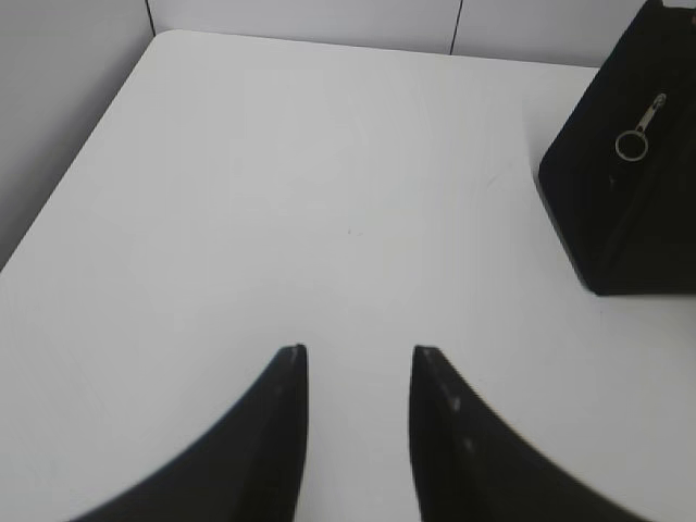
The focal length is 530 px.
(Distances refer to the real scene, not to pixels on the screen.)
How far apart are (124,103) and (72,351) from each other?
305mm

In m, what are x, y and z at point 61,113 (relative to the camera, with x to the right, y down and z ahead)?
(-0.283, -0.128, 0.534)

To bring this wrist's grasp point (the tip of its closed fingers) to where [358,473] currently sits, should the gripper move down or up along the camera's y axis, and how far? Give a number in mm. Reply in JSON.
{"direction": "down", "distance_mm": 113}

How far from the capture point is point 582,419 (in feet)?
1.211

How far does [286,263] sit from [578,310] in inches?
9.37

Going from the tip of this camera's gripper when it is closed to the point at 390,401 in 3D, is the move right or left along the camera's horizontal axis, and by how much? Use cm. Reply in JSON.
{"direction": "right", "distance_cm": 2.7}

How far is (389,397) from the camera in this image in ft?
1.219

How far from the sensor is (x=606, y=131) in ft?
1.415

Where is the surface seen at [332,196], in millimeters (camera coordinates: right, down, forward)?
(-15, -44, 502)

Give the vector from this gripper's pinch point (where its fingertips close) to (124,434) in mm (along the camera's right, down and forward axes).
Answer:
(-145, 91, 225)

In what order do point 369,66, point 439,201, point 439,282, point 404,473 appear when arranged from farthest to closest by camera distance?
1. point 369,66
2. point 439,201
3. point 439,282
4. point 404,473

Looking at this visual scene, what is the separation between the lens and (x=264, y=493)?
7.1 cm

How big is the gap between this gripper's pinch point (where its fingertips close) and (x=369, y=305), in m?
0.303

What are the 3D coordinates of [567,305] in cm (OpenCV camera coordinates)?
(17.6, 5.0, 43.2)

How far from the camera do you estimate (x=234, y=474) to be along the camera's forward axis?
0.071m

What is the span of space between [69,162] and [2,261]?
13.3 cm

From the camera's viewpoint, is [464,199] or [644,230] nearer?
[644,230]

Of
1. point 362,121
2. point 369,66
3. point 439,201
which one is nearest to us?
point 439,201

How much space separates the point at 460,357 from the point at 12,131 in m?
0.423

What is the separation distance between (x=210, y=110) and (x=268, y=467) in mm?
553

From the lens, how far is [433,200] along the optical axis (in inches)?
19.88

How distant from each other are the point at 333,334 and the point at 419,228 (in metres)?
0.135

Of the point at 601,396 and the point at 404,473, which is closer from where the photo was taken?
the point at 404,473

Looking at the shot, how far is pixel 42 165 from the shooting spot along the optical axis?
514 millimetres

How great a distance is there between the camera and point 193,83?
0.614 m

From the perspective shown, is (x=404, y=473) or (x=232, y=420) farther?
(x=404, y=473)

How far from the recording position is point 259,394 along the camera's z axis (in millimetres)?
94
